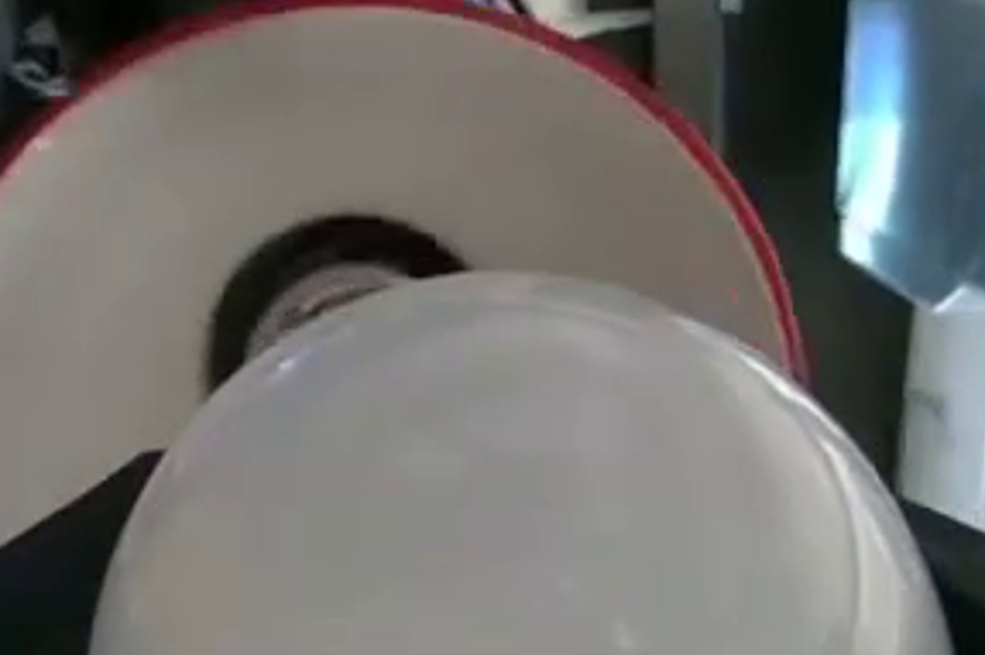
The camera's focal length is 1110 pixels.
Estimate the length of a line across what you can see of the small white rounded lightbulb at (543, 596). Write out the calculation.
Physical size ≈ 5.4 cm
Opposite edges: (104, 596), (931, 596)
Size in the image = 931 − 104 = 827 px
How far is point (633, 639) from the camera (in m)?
0.066
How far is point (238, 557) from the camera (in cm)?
7.0
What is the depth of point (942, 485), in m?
3.504
